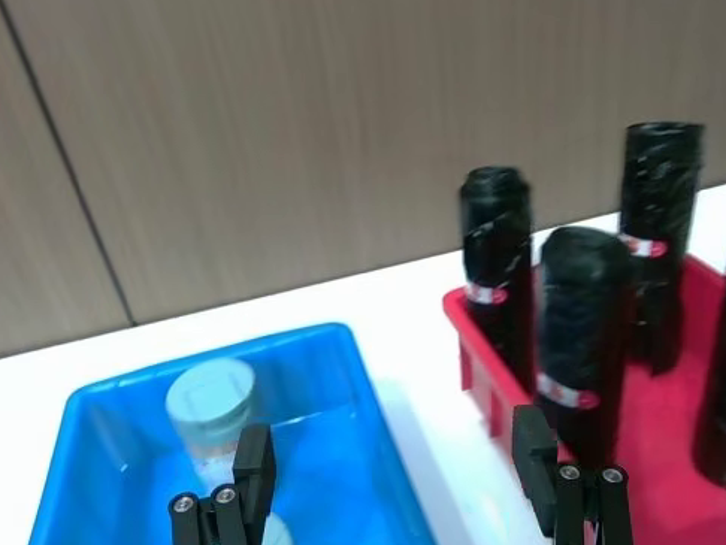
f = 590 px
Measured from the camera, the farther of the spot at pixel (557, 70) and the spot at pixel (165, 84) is the spot at pixel (557, 70).
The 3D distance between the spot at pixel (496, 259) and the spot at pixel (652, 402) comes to 15 cm.
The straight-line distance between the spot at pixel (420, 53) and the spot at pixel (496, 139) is 11 cm.
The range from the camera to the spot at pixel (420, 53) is 48 cm.
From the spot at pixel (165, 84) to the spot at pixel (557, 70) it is 34 cm.
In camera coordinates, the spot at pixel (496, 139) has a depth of 53 cm.
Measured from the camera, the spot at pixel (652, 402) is 38 cm away.
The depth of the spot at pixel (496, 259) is 33 cm.
